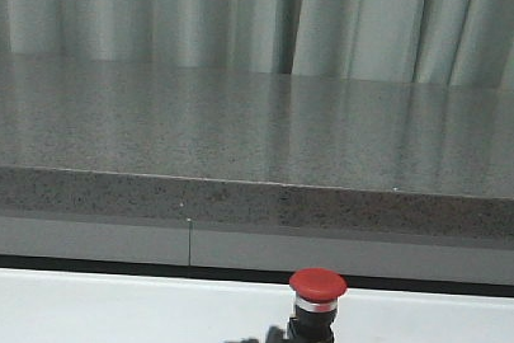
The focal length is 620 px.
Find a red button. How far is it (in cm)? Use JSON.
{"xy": [314, 283], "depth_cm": 40.9}
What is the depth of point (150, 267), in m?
0.579
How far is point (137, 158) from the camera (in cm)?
57.0
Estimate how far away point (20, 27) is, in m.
1.094
